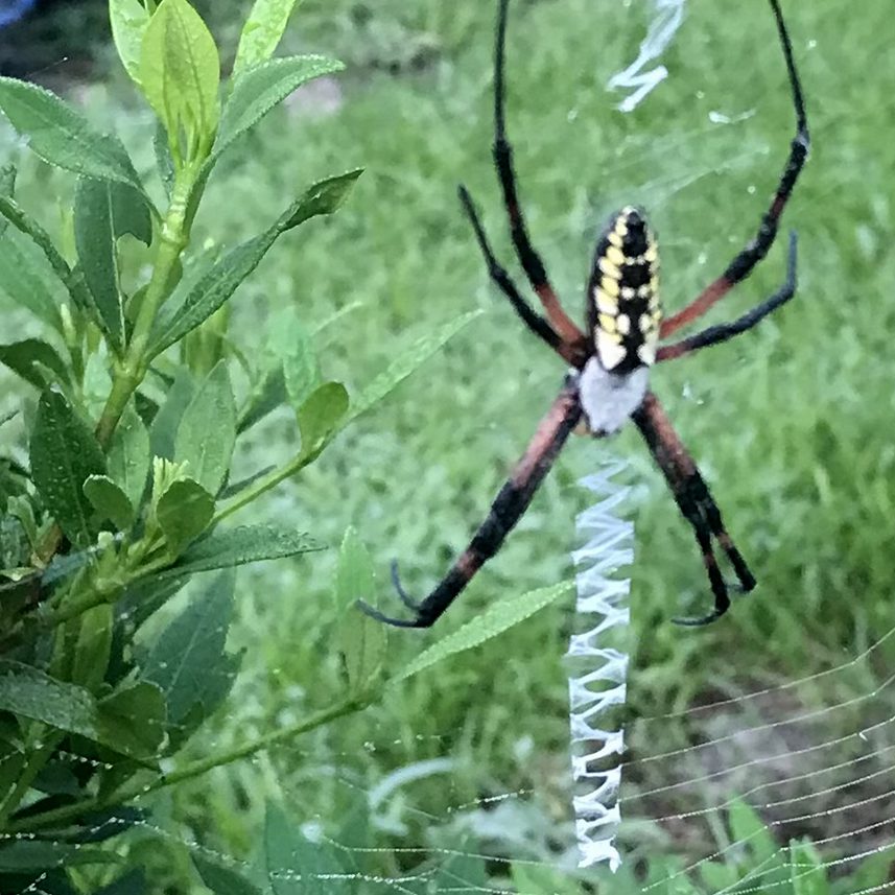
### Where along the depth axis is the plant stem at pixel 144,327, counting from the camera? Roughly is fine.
24 cm.

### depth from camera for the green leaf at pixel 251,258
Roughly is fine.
24 cm.

